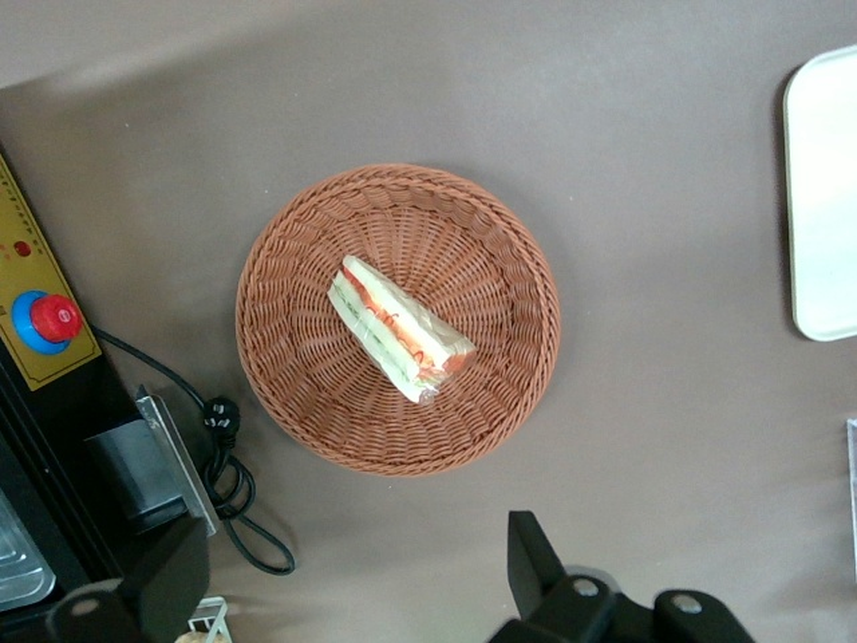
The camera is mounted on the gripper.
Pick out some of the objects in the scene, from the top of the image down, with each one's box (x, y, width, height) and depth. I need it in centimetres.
white tray: [783, 46, 74, 294], 46.2 cm
brown wicker basket: [237, 165, 323, 311], 48.8 cm
wrapped sandwich: [328, 256, 147, 147], 41.9 cm
black power cable: [91, 327, 205, 249], 51.8 cm

